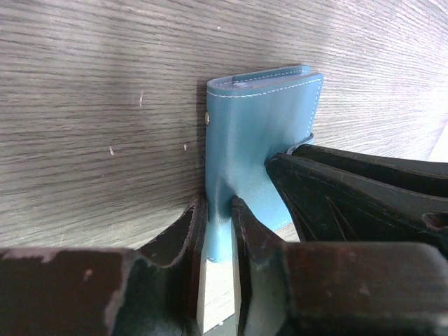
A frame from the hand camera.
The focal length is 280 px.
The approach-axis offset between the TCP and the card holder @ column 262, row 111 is 2.2 cm.
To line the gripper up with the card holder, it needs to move 2.1 cm right.
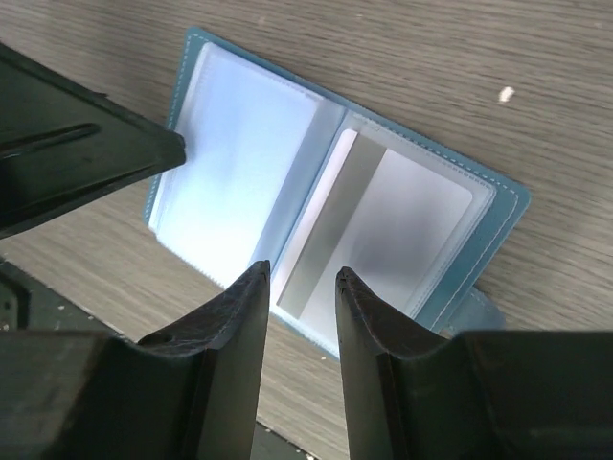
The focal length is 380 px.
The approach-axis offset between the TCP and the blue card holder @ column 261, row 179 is 3.6 cm.
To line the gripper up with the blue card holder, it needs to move 1.7 cm left.
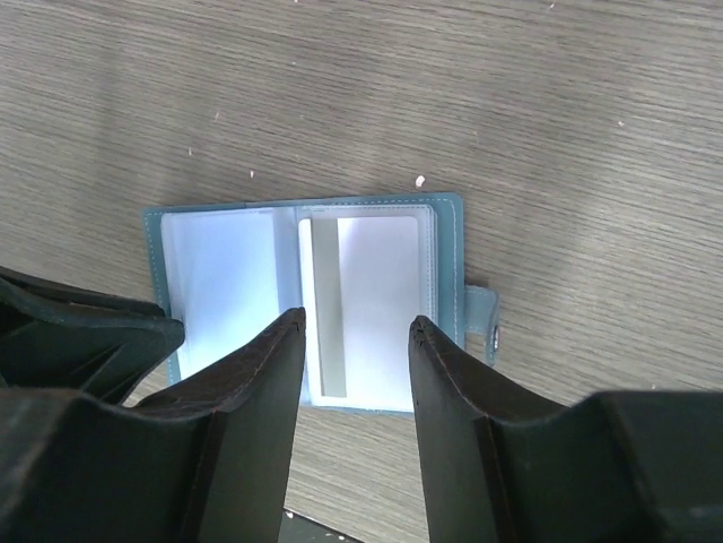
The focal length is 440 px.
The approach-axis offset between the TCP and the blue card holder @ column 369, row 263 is 4.8 cm.
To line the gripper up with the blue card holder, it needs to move 0.6 cm right.
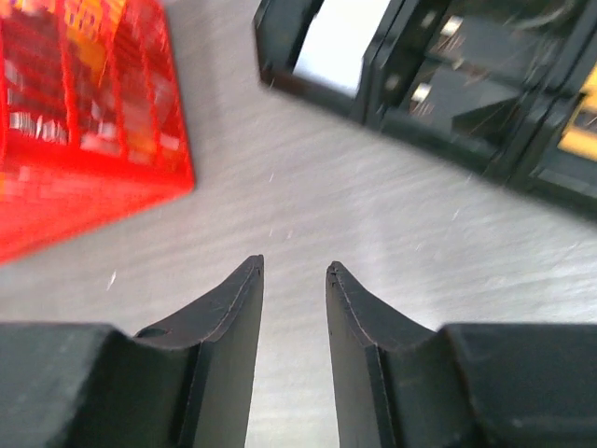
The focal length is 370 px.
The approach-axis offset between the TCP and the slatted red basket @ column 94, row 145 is 14.9 cm.
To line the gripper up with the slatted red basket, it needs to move 16.0 cm left.
